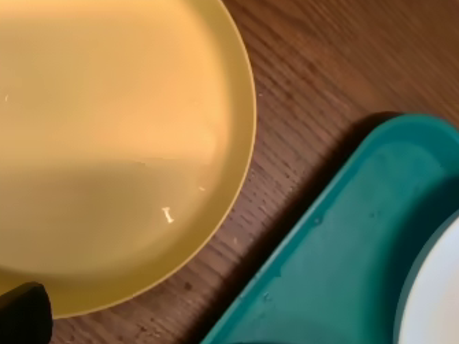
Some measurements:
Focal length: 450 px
With the yellow plate seen at (40, 93) as the goal, is the required motion of the teal tray seen at (311, 313) to the left or to the right in the image?
Left.
relative to the yellow plate seen at (40, 93), is the teal tray seen at (311, 313) down or up in the photo
Down.
Does a forward move of 8.7cm take the gripper's fingertips past the yellow plate seen at (40, 93)?
No.
